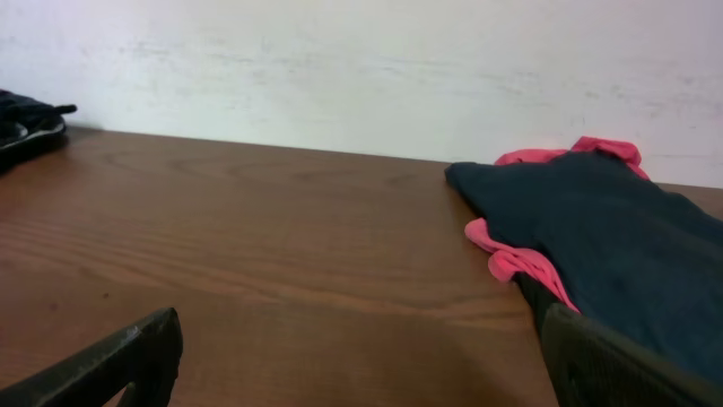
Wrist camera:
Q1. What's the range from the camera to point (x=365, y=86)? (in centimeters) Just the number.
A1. 56.3

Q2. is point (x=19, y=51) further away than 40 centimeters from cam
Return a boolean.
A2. true

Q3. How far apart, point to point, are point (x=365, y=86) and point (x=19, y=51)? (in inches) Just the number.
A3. 22.9

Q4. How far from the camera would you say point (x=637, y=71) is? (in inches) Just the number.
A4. 20.2

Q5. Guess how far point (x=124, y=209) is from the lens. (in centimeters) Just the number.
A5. 44.2

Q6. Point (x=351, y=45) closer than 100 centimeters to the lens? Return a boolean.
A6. true

